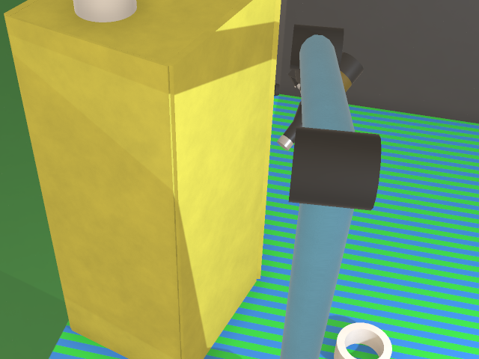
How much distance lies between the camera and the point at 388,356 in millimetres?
1290

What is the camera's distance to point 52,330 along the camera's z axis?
2200 millimetres

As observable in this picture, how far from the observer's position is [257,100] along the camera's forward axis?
1.130m

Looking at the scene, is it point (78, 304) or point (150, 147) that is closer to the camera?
point (150, 147)

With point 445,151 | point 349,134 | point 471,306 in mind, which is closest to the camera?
point 349,134

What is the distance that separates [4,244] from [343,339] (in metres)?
1.584

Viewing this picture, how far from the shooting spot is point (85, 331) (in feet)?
4.418

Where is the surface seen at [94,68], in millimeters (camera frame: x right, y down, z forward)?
(-193, -148, 898)

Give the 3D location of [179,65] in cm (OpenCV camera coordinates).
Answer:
(-7.6, -14.3, 84.7)

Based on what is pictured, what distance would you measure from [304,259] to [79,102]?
15.90 inches

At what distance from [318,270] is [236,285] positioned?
607mm

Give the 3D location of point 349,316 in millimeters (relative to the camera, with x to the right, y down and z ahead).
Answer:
(232, 289, 1421)

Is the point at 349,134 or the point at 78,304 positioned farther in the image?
the point at 78,304

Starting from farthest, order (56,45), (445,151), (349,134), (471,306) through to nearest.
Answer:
(445,151)
(471,306)
(56,45)
(349,134)

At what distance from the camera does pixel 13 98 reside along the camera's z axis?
3.217 meters

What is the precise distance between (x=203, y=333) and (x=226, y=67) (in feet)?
1.806

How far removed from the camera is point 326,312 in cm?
87.3

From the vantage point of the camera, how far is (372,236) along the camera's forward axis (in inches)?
63.19

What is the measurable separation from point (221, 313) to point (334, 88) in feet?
2.117

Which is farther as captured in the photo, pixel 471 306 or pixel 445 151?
pixel 445 151

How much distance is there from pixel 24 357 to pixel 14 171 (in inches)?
37.19

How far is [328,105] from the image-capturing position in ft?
2.514

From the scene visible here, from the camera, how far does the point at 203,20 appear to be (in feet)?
3.051
